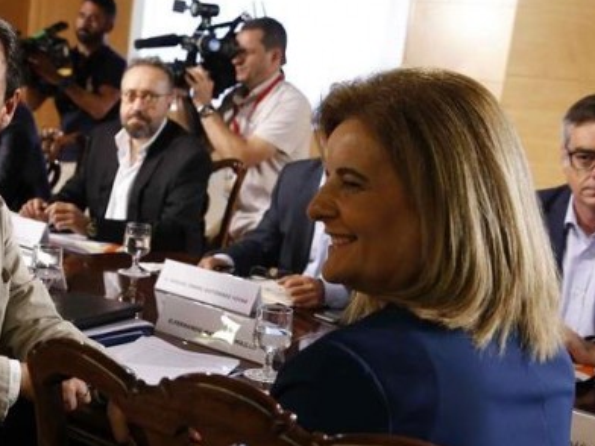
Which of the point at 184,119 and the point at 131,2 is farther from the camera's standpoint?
the point at 131,2

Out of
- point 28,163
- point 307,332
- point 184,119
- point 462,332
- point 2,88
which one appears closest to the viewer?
point 462,332

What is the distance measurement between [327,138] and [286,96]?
3015 mm

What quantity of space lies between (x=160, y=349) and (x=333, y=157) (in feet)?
2.61

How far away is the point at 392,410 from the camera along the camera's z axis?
2.86 feet

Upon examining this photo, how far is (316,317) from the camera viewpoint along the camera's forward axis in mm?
2140

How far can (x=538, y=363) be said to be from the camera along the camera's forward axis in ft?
3.43

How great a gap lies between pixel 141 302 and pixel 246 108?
7.62 ft

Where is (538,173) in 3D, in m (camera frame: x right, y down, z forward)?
(1.04, -0.21, 3.97)

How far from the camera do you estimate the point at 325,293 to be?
7.47 feet

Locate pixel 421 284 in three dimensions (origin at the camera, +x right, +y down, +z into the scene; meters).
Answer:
(0.14, 0.07, 1.00)

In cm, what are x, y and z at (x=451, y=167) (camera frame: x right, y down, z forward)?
(17, -6, 99)

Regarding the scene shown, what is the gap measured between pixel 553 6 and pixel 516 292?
10.2ft

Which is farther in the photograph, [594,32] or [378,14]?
[378,14]

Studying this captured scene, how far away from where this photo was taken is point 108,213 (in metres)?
3.45

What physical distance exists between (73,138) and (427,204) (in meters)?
3.47

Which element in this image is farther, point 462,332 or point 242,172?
point 242,172

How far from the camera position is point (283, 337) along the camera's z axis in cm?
163

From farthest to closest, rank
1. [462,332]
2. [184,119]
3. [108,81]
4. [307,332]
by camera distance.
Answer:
1. [108,81]
2. [184,119]
3. [307,332]
4. [462,332]

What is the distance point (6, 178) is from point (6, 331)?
189cm

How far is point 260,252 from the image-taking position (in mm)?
2984

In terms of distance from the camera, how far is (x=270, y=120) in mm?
4055

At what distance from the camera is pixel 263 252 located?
9.86 feet
